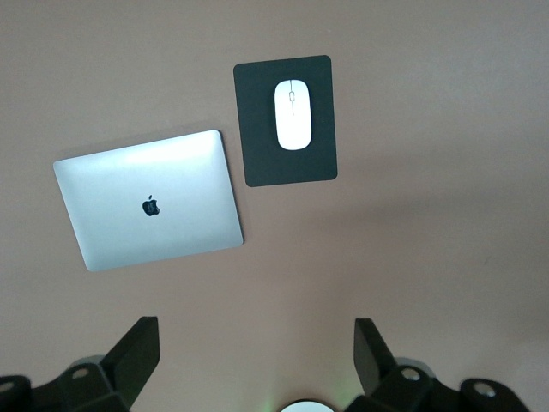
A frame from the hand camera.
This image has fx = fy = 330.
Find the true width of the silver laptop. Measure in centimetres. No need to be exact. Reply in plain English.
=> Maybe 21 cm.
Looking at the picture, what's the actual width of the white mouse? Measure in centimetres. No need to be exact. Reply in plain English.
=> About 6 cm, judging by the image.
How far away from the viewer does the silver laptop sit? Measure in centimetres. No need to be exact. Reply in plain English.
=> 60 cm from the camera.
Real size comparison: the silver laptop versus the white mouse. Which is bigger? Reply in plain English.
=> I'd go with the silver laptop.
